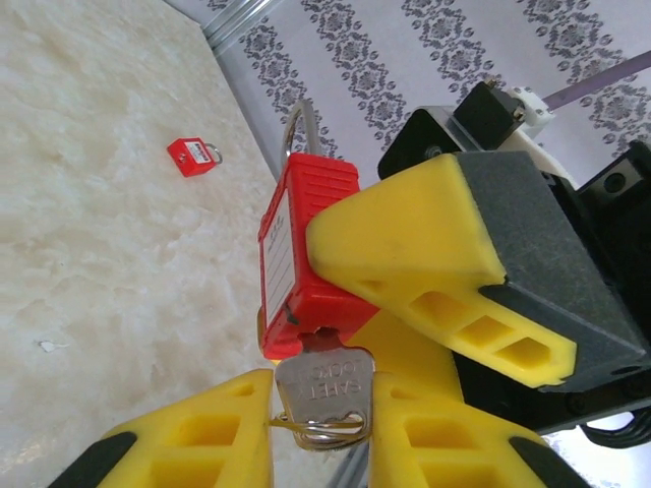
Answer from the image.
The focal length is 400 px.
Who's closer to the camera, the key at 323,379 or the wall at 407,52? the key
Along the viewing direction, how far away is the padlock at 296,271? Somewhere near 8.8 centimetres.
Order point 379,384 and point 220,210 by distance to the camera: which is closest? Going with point 379,384.
Say which is more distant from the camera: point 437,229 or point 249,72. That's point 249,72.
Tell me the distance from the camera to point 222,232. 45.9 centimetres, roughly.
how far apart the key at 323,379 and the wall at 407,52 Around 65.7 centimetres.
Distance of point 525,430 from the lens? I'd estimate 6.7 centimetres.
